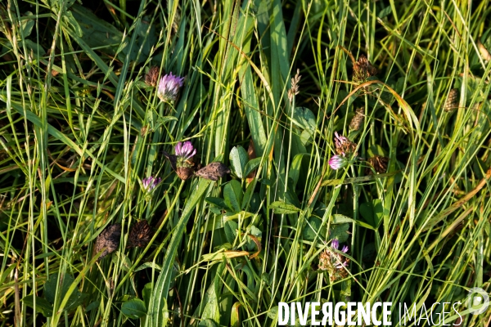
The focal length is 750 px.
The brown seed head located at (x=213, y=171) is approximately 0.5 inches in width.
The green leaf located at (x=239, y=160) is approximately 0.5 inches in width.
The dried flower head located at (x=334, y=262) is approximately 0.8 inches in width.
The scene depth at the brown seed head located at (x=213, y=171) is 19.9 inches.
Tip to tip, the brown seed head located at (x=213, y=171) measures about 0.9 inches.
